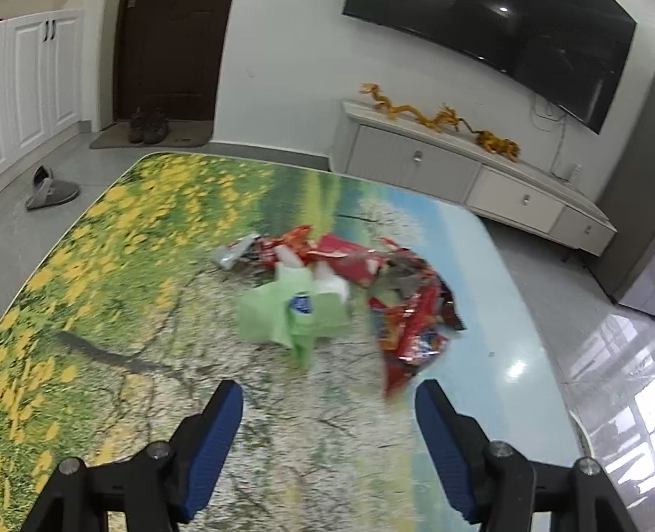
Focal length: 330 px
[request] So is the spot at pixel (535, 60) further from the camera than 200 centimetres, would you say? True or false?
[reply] false
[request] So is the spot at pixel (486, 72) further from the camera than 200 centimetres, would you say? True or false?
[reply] false
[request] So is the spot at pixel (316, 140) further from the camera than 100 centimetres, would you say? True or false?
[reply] true
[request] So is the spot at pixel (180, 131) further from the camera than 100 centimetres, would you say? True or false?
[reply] true
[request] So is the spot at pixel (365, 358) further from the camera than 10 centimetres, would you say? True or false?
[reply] true
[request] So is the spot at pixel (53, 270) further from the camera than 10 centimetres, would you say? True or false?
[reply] true
